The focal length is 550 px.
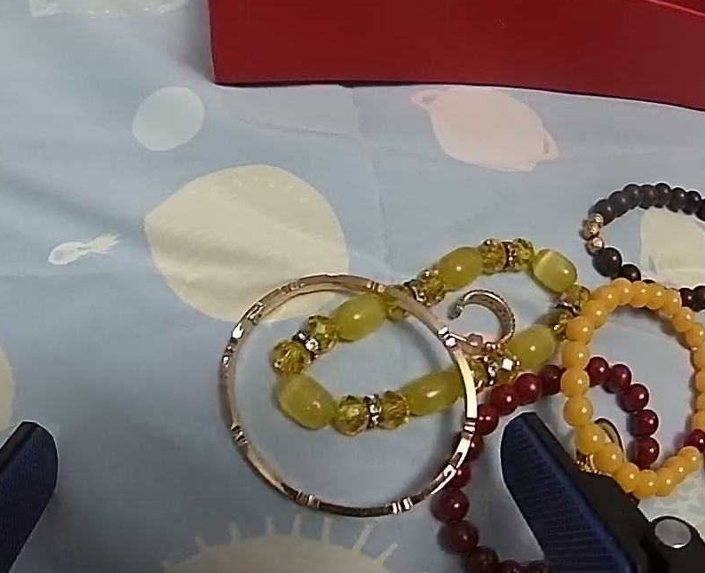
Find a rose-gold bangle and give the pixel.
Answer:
[265,466]

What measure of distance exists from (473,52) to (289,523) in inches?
5.92

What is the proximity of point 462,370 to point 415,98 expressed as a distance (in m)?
0.096

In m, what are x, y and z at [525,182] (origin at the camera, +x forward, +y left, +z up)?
(0.167, -0.056, 0.032)

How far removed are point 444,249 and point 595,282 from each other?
0.049m

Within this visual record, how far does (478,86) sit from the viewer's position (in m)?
0.184

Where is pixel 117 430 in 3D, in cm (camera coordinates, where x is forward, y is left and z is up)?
(11.6, 5.4, -3.4)

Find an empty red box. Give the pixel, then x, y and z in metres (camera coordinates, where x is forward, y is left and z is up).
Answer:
(452, 31), at (0.159, -0.034, 0.080)

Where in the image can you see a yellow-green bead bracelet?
(363,346)

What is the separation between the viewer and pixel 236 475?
116 millimetres

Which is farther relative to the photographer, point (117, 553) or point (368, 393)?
point (368, 393)

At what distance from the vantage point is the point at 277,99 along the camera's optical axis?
0.556 ft

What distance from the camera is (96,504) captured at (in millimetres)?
107

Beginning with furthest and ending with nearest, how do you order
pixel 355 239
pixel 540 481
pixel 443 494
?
pixel 355 239 → pixel 443 494 → pixel 540 481

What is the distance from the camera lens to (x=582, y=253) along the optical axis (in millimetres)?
159

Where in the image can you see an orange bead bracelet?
(638, 386)

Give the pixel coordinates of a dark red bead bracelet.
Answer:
[483, 556]

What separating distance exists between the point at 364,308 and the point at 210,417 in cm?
4.6

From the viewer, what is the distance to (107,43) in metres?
0.174

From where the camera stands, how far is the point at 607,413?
0.135 metres

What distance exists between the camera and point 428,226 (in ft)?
0.507

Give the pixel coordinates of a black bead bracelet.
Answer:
(665, 240)

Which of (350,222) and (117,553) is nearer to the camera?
(117,553)
